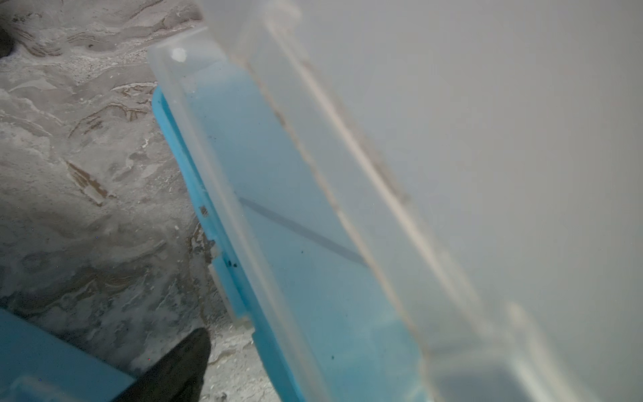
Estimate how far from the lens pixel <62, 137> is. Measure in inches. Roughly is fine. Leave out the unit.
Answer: 8
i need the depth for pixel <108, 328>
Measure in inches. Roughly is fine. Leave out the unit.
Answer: 6
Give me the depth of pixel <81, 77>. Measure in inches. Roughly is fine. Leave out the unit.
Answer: 8
